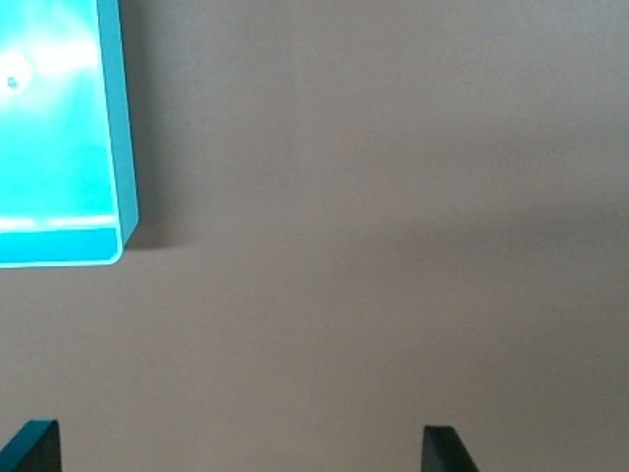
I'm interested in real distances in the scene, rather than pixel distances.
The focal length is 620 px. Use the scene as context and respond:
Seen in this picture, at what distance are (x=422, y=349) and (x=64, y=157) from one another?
41.6 centimetres

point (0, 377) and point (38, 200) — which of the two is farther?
point (0, 377)

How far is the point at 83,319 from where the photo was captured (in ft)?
2.08

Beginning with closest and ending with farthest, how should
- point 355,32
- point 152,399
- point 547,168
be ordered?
point 355,32 < point 547,168 < point 152,399

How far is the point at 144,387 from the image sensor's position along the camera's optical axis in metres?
0.65

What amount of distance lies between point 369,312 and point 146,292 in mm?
233

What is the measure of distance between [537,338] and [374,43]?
0.35 meters

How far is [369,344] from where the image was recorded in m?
0.65

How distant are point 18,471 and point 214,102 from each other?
497 millimetres

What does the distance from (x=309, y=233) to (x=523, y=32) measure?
278mm

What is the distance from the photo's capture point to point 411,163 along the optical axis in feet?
2.00

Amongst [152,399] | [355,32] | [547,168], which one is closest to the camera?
[355,32]

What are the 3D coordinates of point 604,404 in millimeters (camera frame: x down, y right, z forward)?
(182, 311, 677)

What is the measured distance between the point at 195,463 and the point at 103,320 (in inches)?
7.53

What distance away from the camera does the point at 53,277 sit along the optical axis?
62.2 centimetres

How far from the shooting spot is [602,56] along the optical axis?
1.940 ft

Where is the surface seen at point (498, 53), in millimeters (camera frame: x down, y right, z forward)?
(-173, 173, 587)

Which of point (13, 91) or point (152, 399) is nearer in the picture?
point (13, 91)

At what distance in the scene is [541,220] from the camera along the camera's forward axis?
0.63m

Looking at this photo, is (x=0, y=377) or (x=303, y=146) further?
(x=0, y=377)

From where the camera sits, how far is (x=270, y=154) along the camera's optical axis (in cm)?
60.1

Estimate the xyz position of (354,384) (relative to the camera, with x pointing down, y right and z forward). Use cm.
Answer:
(15.8, 4.1, 66.2)

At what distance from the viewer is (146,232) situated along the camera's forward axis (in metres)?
0.61
